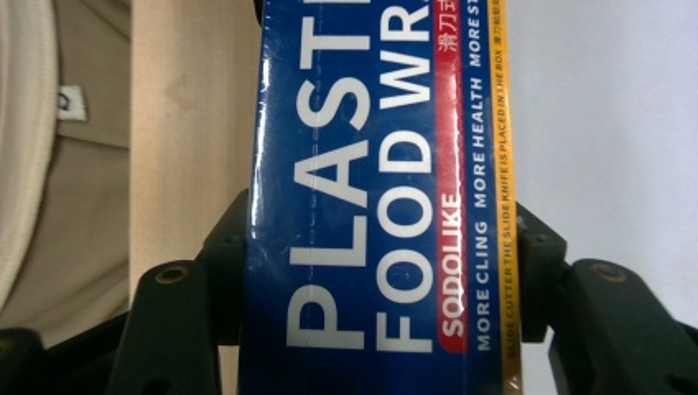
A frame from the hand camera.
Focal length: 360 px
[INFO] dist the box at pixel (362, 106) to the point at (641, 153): 17.9 centimeters.
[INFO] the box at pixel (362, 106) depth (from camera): 7.5 centimeters.
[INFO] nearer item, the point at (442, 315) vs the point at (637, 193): The point at (442, 315).
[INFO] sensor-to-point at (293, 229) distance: 7.3 centimeters.
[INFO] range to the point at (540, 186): 17.6 centimeters.
